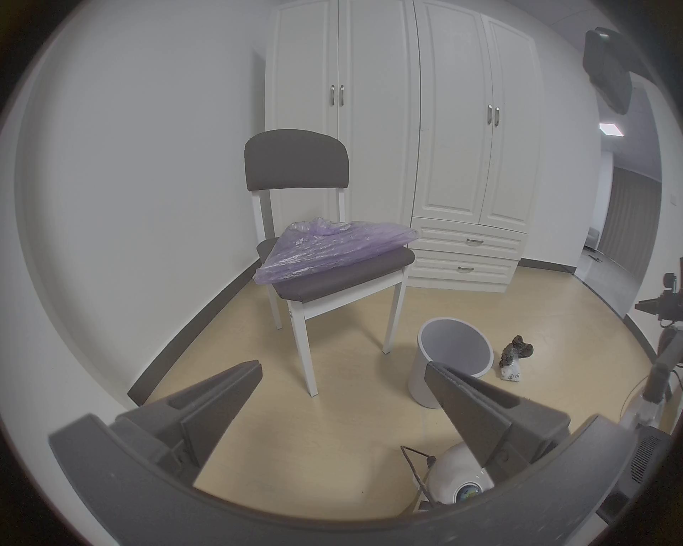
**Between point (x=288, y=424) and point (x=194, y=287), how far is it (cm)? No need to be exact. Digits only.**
72

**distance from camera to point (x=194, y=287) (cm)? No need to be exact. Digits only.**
73

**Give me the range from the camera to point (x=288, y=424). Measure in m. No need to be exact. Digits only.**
0.45

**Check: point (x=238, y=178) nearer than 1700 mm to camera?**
Yes.

